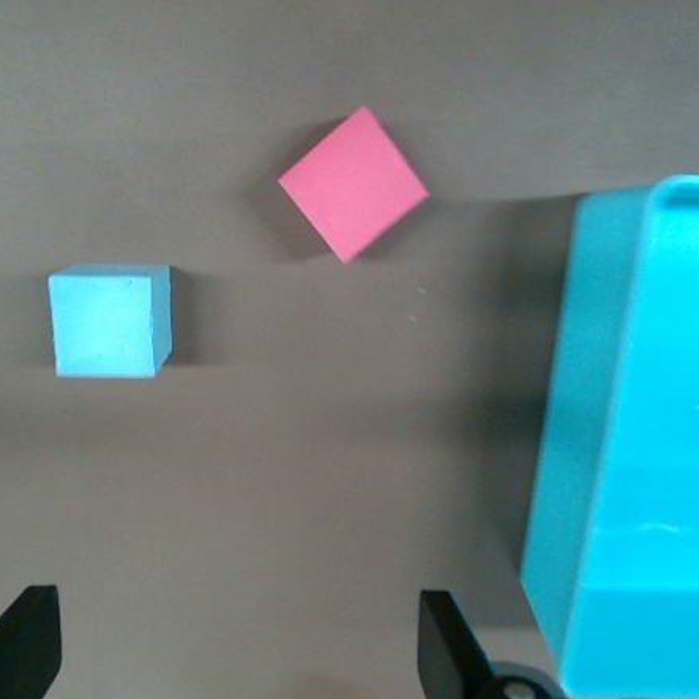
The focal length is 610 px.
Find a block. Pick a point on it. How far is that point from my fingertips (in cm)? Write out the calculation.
Where the fingertips would meet: at (244, 603), depth ≈ 16.4 cm
Block: at (352, 185), depth ≈ 33.7 cm
Forward = object depth − fingertip depth = 33.7 − 16.4 = 17.3 cm
Right of the fingertips ≈ 4.8 cm
Down from the fingertips ≈ -16.8 cm
Distance = √(forward² + right² + down²) = √(17.3² + 4.8² + (-16.8)²) = 24.6 cm
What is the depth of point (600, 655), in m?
0.418
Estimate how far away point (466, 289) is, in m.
0.414
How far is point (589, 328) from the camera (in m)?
0.373
